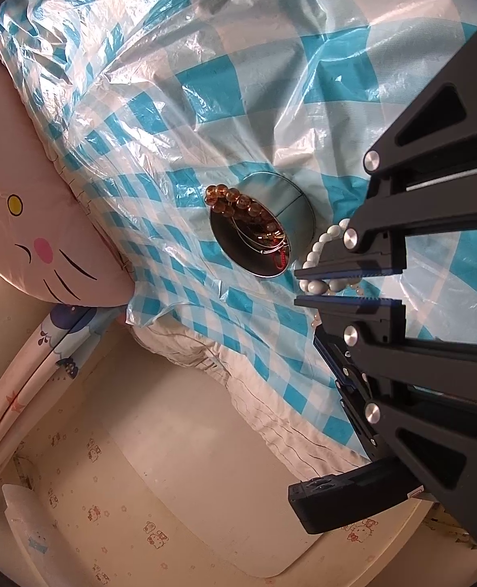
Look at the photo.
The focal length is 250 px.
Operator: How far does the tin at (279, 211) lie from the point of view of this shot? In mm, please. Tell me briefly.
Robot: Looks like 194 mm.
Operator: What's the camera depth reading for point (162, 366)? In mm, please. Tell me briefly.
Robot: About 1080 mm.
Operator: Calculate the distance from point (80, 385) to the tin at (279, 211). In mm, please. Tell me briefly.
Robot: Somewhere around 1429 mm.
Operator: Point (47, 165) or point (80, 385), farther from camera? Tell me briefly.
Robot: Point (80, 385), by depth.
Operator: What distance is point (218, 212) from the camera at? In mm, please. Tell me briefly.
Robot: Estimated at 246 mm.
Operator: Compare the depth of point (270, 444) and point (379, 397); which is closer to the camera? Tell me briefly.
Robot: That would be point (379, 397).
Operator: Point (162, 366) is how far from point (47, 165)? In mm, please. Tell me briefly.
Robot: approx 946 mm
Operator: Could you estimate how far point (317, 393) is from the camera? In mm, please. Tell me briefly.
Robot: That's 394 mm.
